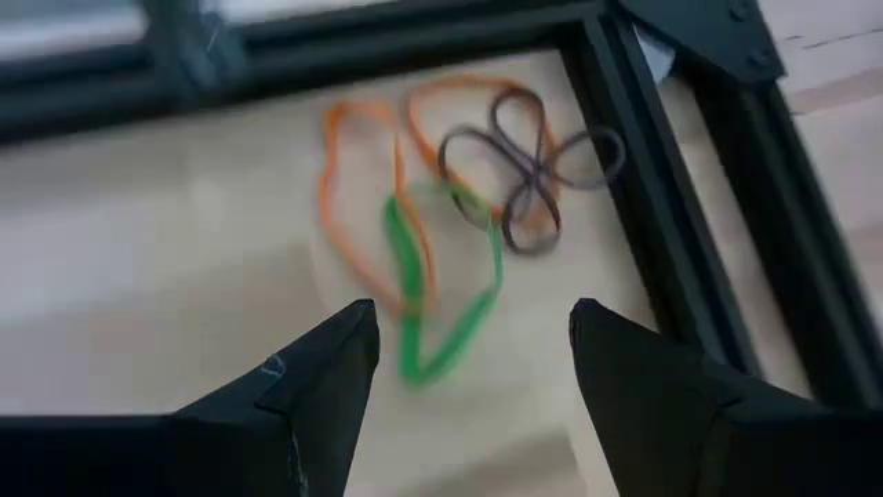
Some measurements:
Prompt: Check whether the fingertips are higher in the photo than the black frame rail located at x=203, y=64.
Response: no

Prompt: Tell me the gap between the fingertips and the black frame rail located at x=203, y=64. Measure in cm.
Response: 11.4 cm

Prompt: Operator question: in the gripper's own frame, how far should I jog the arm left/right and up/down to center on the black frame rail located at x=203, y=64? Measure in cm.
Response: left: 8.3 cm / up: 6.0 cm

